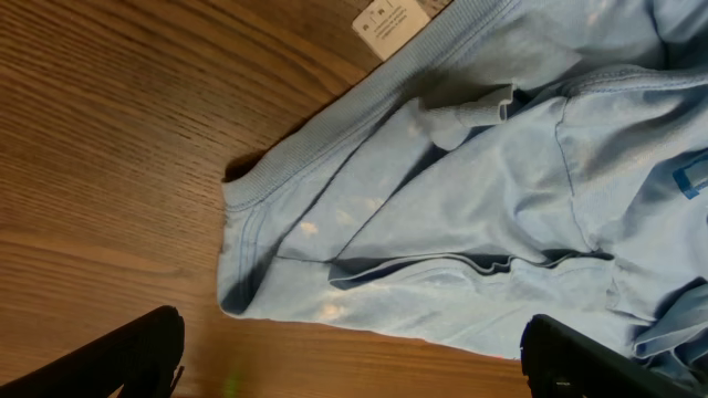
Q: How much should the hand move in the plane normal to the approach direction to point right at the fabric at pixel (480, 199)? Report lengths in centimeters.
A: It's 7.4 centimeters right and 2.1 centimeters down in the gripper's frame.
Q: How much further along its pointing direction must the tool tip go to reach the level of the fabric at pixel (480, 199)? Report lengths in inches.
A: Roughly 4.7 inches.
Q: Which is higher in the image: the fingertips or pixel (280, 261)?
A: Pixel (280, 261) is higher in the image.
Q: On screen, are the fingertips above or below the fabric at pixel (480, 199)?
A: In the picture, the fingertips are below the fabric at pixel (480, 199).
